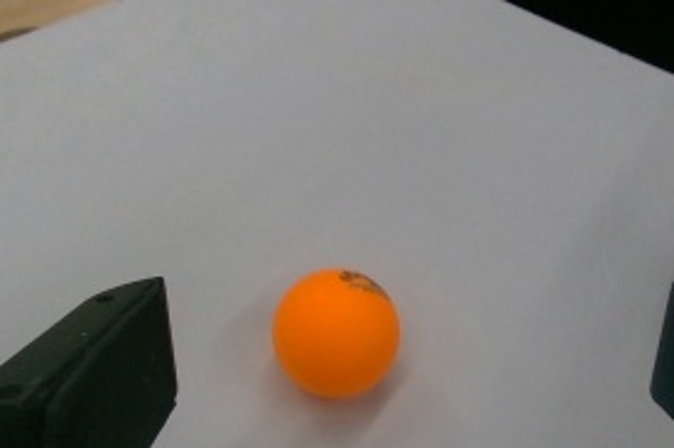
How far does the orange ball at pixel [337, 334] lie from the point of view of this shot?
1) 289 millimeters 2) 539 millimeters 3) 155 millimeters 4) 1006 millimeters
3)

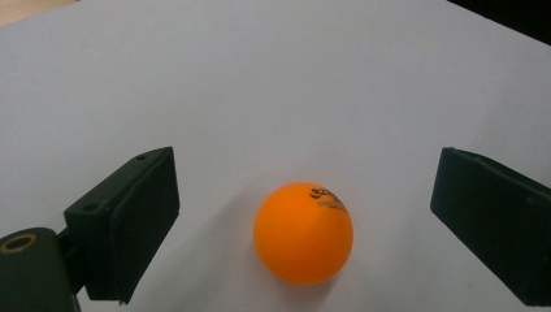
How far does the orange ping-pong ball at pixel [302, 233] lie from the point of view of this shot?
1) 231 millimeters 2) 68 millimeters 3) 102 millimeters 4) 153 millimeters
3)

